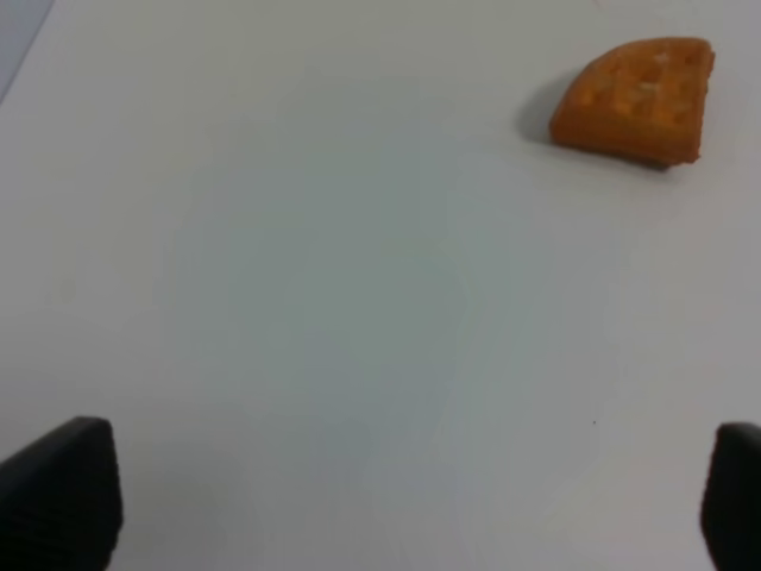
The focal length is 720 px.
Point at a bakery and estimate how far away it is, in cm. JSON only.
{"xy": [634, 100], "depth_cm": 42.3}
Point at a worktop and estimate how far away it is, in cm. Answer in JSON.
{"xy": [296, 299], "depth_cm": 41.0}
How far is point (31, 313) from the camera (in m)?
0.405
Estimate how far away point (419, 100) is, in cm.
49.2
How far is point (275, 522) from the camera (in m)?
0.343
